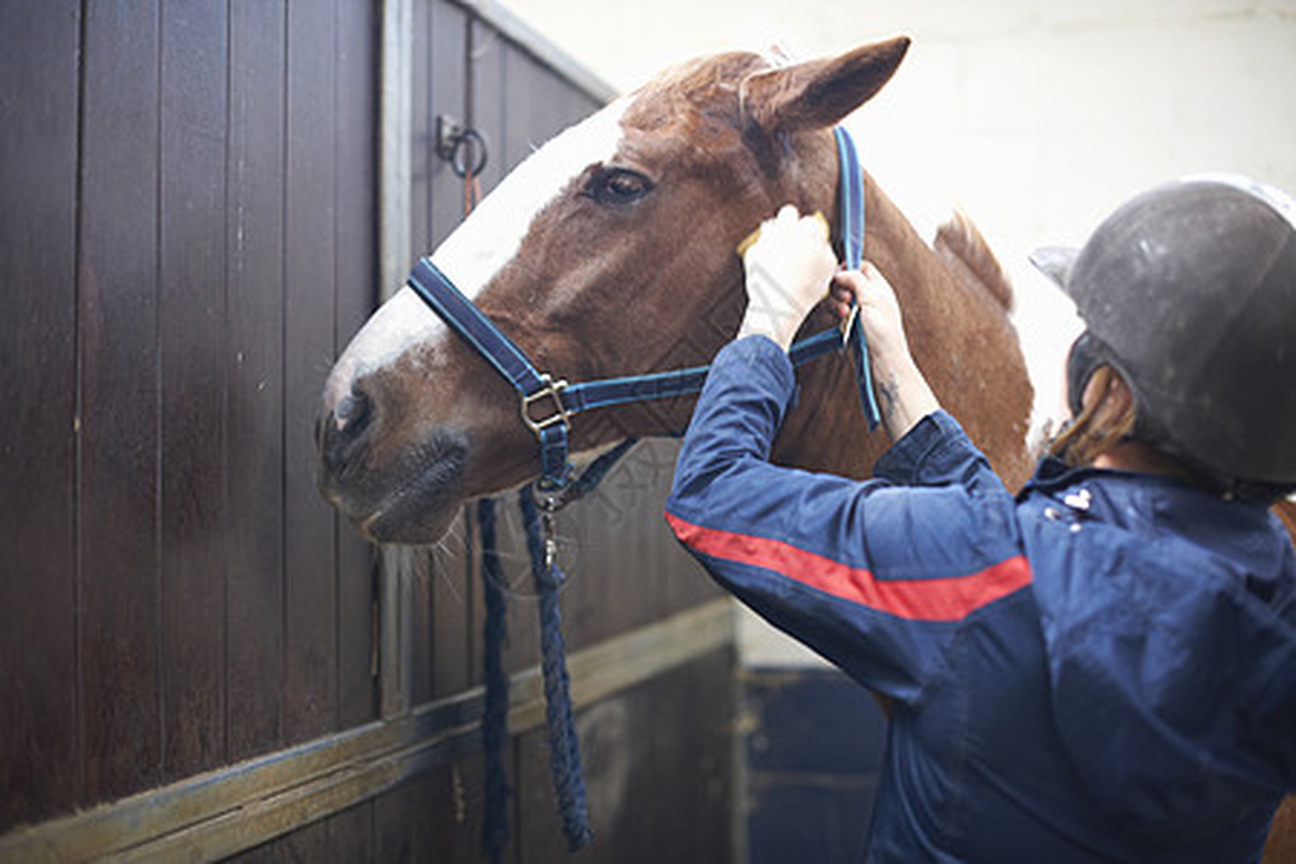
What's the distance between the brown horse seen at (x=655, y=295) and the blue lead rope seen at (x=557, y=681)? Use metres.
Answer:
Straight-line distance, the brown horse seen at (x=655, y=295) to the blue lead rope seen at (x=557, y=681): 0.49 meters.
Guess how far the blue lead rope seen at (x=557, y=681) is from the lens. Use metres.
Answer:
In this image, the depth of the blue lead rope seen at (x=557, y=681) is roughly 1.77 meters.
